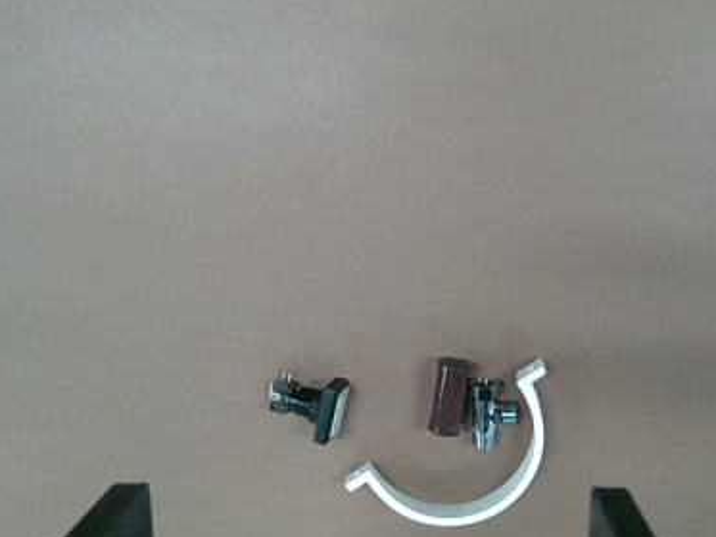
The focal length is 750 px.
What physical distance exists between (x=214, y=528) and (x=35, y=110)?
39.5 centimetres

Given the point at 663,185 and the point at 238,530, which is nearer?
the point at 663,185

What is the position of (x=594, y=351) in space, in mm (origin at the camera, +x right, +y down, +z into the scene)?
(200, 70, 617)

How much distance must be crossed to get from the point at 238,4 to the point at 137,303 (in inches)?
10.48

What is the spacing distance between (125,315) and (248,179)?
0.162 meters

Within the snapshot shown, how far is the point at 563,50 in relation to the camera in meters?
0.577

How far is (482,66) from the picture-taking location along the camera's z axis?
58.7 centimetres

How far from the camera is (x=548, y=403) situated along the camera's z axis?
2.064ft

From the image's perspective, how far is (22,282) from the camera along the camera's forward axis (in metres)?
0.666

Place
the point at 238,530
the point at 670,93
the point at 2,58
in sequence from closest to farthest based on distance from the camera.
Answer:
the point at 670,93
the point at 2,58
the point at 238,530

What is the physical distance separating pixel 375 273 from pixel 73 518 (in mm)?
359

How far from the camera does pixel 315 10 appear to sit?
59.5cm

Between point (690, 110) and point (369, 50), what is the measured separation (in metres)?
0.262

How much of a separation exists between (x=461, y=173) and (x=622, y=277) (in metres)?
0.159

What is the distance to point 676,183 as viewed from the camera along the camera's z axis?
584 millimetres

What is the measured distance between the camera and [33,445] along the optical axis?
692mm

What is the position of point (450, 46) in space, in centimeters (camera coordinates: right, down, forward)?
(7.4, -17.8, 58.7)

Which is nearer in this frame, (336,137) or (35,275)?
(336,137)

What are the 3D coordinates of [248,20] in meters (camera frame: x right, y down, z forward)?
(-0.088, -0.201, 0.603)

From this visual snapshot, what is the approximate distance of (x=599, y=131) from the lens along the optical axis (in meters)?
0.585

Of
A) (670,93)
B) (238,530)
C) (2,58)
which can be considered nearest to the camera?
(670,93)

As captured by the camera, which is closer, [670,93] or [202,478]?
[670,93]

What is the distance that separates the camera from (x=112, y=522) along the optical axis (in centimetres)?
13.7
